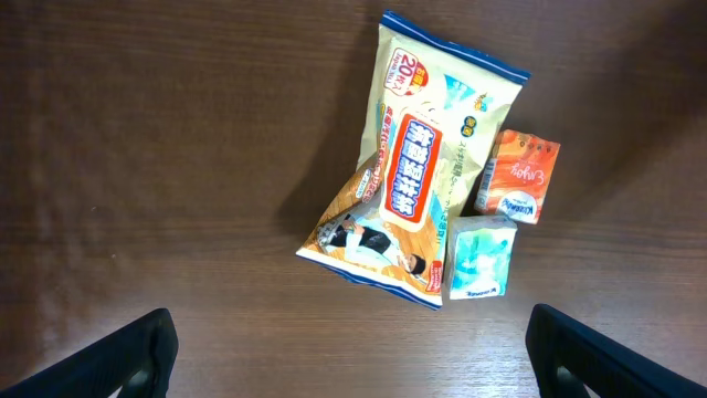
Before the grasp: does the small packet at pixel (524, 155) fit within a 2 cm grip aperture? No
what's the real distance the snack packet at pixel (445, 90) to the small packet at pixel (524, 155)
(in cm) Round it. Around 9 cm, point to point.
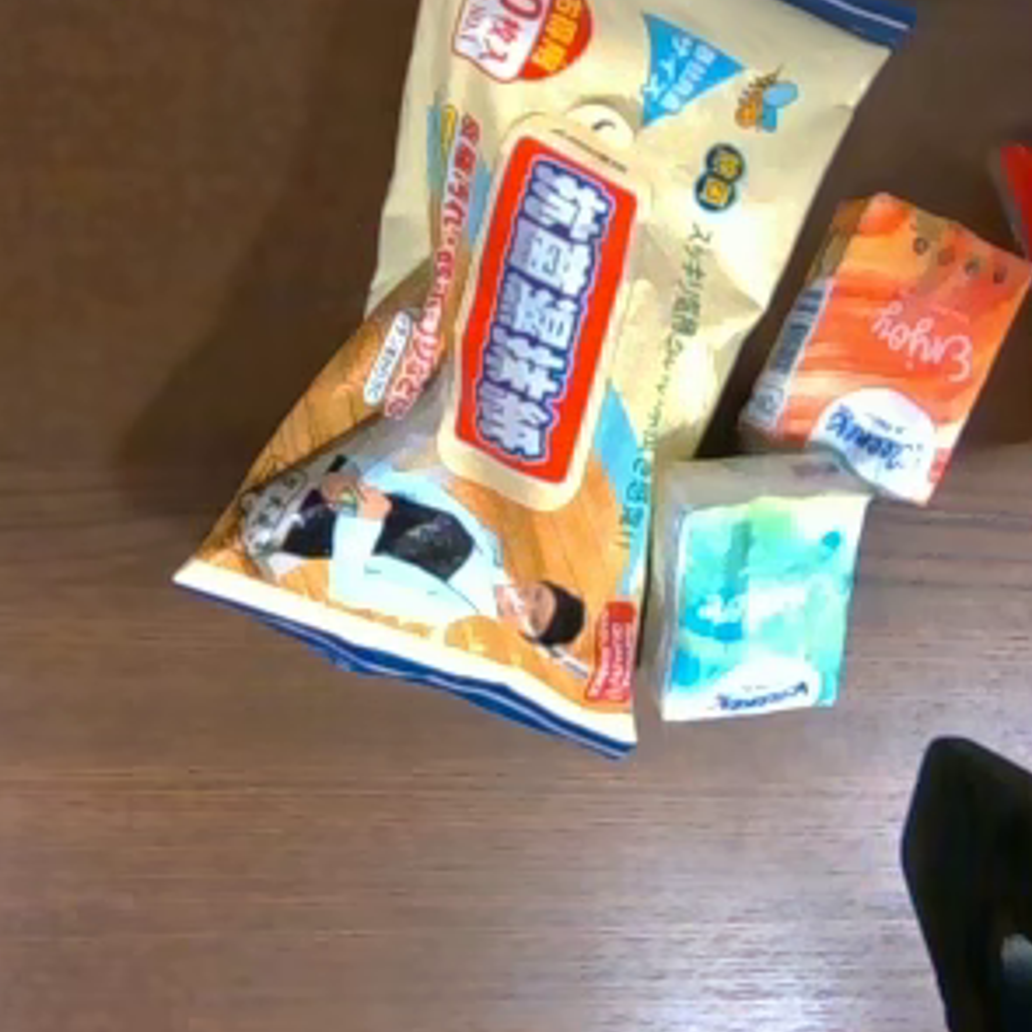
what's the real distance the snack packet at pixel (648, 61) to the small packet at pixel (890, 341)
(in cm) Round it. Around 10 cm, point to point.
